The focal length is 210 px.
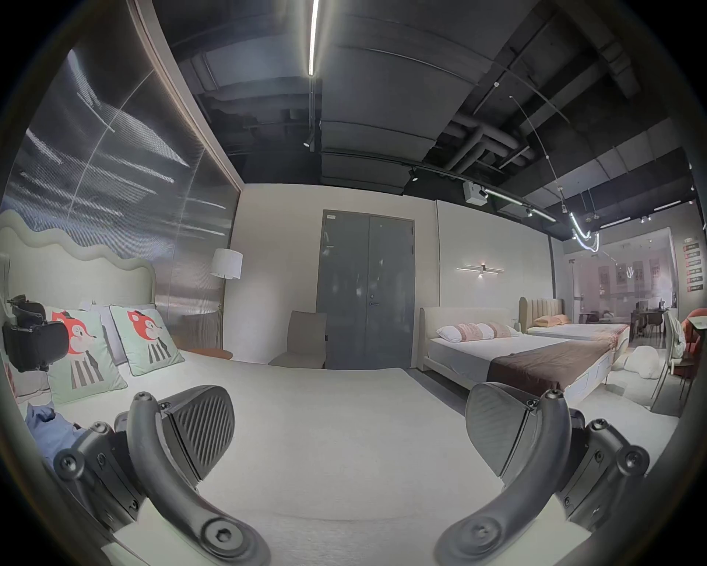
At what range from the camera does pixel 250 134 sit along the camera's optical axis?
2797 mm

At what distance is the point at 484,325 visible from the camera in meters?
2.704

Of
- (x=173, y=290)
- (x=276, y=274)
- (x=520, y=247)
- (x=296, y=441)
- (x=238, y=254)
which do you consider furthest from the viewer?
(x=520, y=247)

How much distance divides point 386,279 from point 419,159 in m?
1.759

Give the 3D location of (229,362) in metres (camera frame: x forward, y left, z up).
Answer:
(1.166, 0.815, -0.513)

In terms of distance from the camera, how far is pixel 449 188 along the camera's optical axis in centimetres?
342.5

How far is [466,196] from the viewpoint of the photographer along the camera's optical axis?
11.180ft

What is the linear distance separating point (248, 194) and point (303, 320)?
2.322m

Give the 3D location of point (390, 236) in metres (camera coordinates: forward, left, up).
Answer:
(3.147, -0.575, 0.737)

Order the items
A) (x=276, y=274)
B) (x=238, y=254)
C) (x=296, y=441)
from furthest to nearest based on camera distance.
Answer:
(x=276, y=274) > (x=238, y=254) > (x=296, y=441)

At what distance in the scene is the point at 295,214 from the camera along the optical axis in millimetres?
2968

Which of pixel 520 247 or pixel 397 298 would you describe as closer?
pixel 397 298

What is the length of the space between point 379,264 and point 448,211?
164.5cm

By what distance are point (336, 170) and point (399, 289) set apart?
199.0 centimetres

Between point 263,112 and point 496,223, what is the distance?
468.1cm

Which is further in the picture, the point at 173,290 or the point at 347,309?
the point at 347,309

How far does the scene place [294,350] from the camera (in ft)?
6.222

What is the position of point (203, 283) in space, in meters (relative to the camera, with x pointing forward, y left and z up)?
(2.093, 1.803, 0.003)

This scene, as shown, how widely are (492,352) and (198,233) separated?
3412 mm

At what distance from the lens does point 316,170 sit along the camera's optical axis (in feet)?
10.070

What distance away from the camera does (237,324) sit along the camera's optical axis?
8.612 ft

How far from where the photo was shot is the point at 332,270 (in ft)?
9.761
